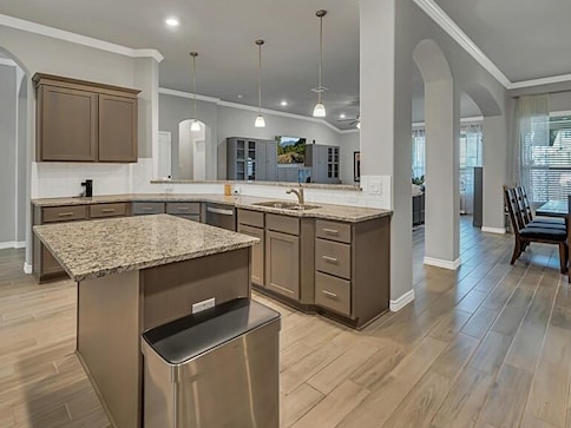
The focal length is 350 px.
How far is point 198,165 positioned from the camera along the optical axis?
799 centimetres

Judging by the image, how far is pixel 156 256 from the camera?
1.30 meters

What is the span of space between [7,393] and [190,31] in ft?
12.8

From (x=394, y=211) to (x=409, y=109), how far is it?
0.97 m

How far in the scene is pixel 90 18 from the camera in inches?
143

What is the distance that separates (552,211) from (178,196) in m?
4.64

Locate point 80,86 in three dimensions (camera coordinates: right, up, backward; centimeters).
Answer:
(-238, 148, -388)

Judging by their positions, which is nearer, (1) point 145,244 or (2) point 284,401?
(1) point 145,244

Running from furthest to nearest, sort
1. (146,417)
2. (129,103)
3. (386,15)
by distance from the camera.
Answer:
(129,103) > (386,15) > (146,417)

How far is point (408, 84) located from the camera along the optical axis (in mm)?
3238

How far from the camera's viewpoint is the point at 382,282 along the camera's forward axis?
2995 millimetres

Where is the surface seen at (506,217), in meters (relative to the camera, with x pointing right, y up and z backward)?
(4.23, -0.07, -7.04)

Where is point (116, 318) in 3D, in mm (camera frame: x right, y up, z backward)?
(-762, -471, -1511)

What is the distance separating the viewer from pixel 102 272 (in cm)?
110

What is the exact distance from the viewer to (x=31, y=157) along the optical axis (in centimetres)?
384

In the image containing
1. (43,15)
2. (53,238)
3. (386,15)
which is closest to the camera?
(53,238)

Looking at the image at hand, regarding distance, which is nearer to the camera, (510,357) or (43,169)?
(510,357)

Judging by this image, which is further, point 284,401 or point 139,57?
point 139,57

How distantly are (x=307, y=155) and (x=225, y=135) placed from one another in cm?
290

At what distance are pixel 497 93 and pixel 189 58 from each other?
5122 millimetres

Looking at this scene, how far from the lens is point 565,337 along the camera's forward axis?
2.66 metres

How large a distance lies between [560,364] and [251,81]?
5.80 m

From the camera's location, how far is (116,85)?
14.5 feet
